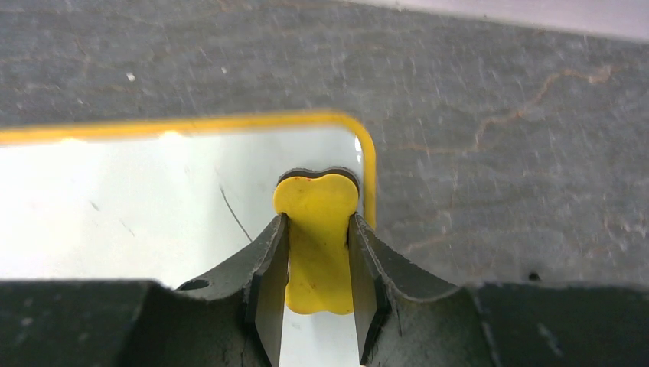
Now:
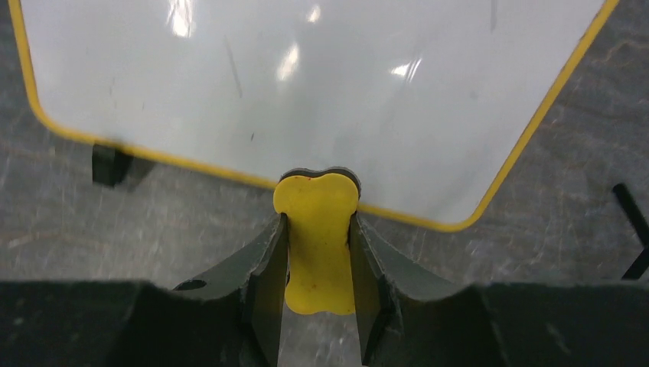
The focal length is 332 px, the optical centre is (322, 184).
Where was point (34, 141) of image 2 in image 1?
out of view
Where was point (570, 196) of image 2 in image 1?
hidden
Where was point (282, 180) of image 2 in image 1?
moved
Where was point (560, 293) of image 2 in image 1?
on the gripper
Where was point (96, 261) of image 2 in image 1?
out of view
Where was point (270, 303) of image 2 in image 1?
on the gripper
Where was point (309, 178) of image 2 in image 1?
moved
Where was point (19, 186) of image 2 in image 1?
out of view
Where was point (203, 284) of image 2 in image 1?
on the gripper
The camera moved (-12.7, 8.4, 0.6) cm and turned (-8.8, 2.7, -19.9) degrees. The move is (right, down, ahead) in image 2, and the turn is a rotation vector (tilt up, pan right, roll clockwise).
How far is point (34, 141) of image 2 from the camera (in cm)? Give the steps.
Match in image 1: out of view, so can't triangulate
Depth by eye ~ 22.8 cm
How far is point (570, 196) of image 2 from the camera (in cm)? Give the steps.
Match in image 1: hidden, so can't triangulate
Depth by eye ~ 28.5 cm
